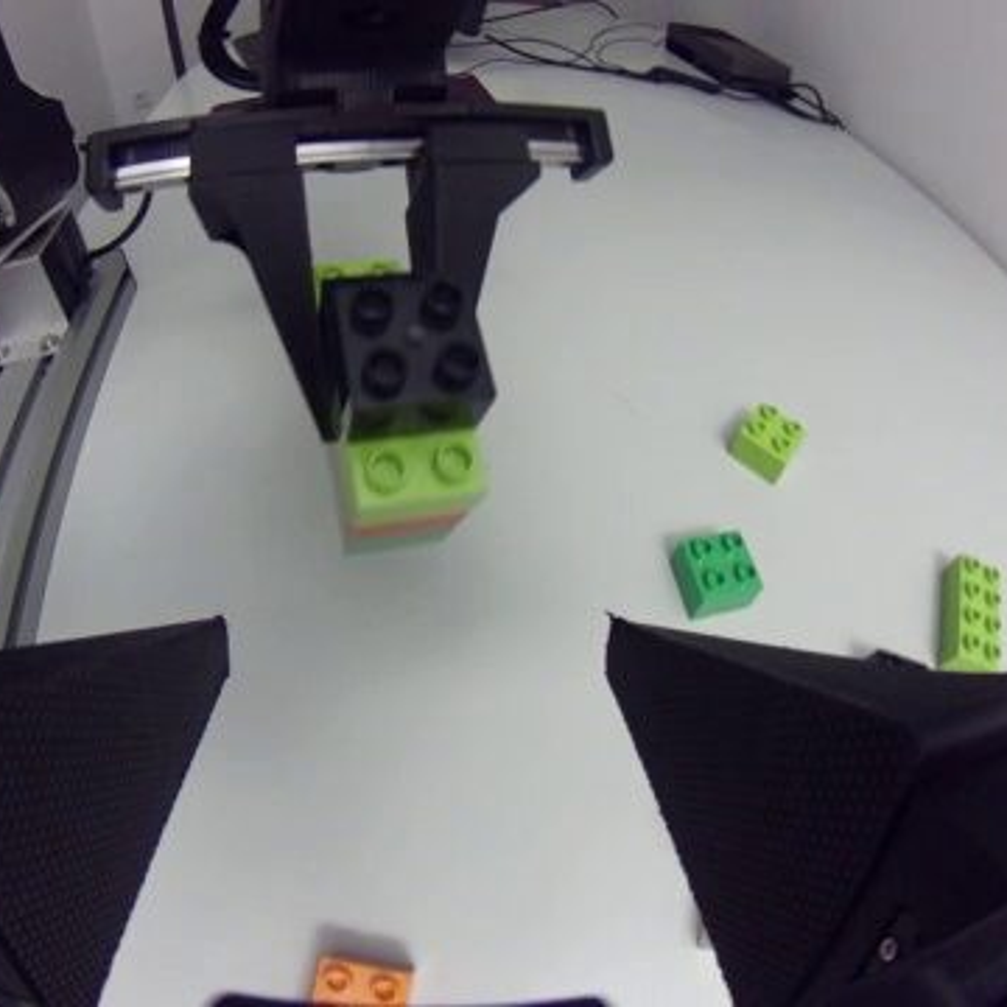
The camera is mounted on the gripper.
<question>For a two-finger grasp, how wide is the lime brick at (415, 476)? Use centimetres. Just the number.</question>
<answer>1.9</answer>
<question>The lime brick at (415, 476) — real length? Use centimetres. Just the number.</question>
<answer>3.3</answer>
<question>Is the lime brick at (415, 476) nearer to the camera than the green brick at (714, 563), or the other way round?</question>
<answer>lime brick</answer>
